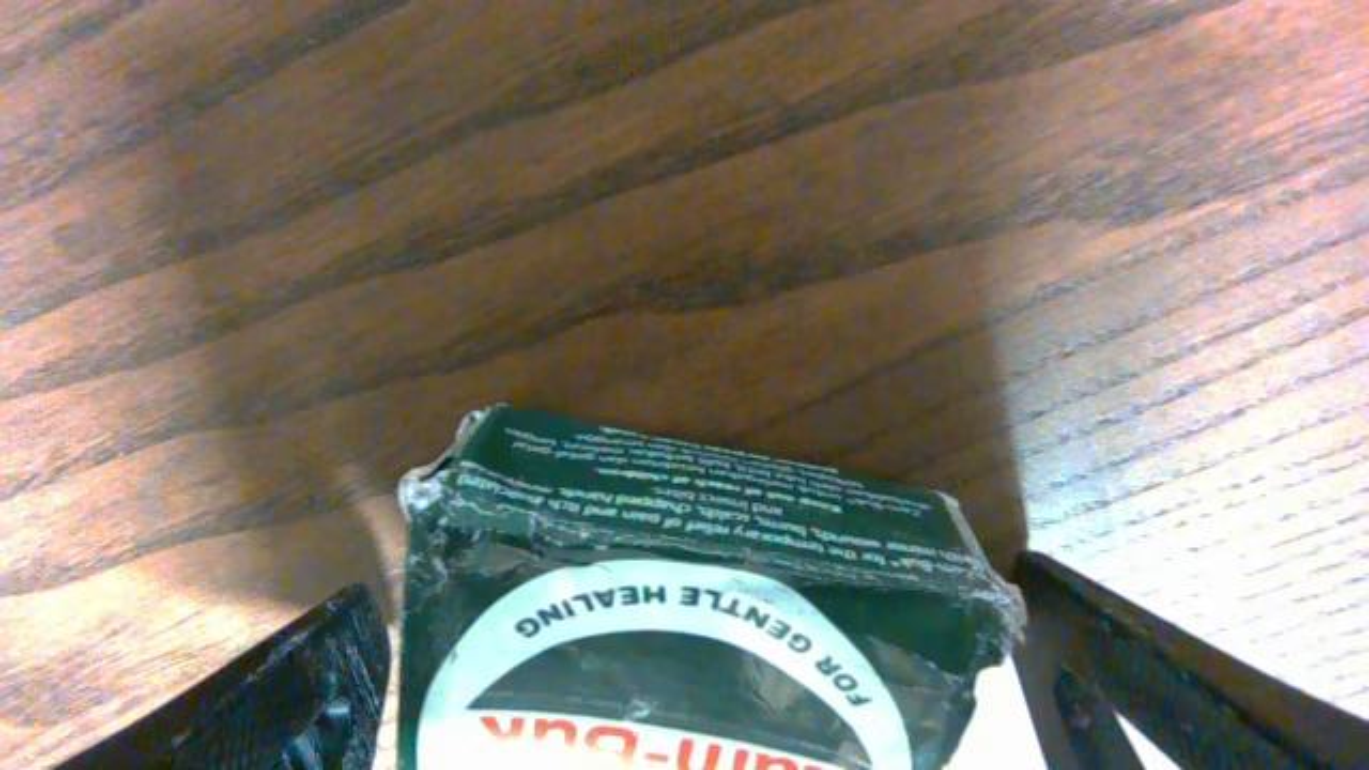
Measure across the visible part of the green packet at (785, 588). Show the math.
True size ≈ 6.2 cm
Edges: (405, 588), (1010, 588)
Size in pixels = 1010 - 405 = 605 px
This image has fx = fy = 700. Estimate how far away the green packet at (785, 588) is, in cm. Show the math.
Distance = focal length × true size / size in pixels = 700 × 6.2 / 605 = 7.2 cm
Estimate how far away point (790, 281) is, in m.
0.085
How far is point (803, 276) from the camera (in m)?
0.085
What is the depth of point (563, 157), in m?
0.082
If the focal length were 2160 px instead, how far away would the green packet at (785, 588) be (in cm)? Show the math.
Distance = focal length × true size / size in pixels = 2160 × 6.2 / 605 = 22.1 cm
